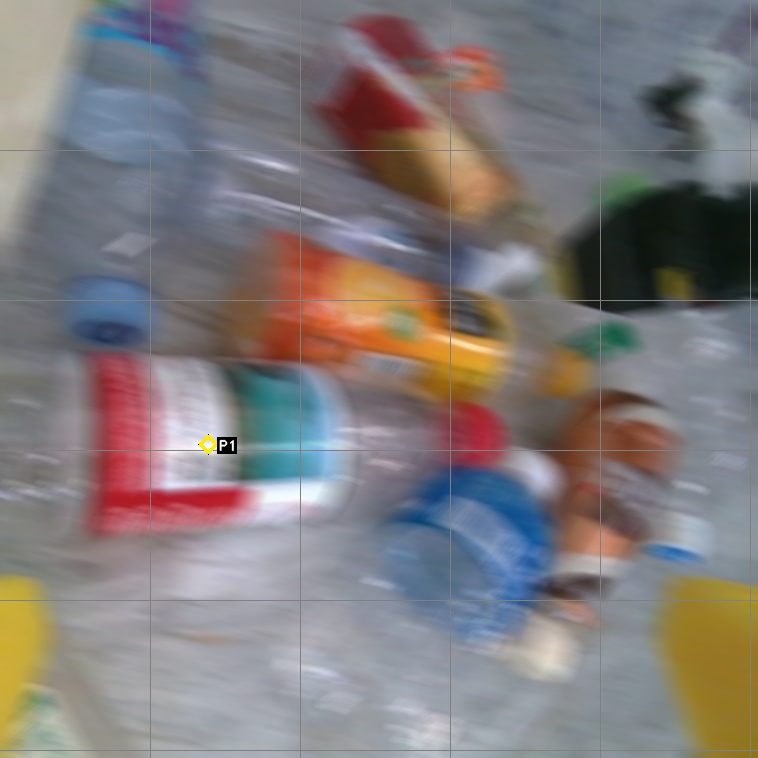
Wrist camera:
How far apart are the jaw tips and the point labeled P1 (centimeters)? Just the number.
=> 11.8
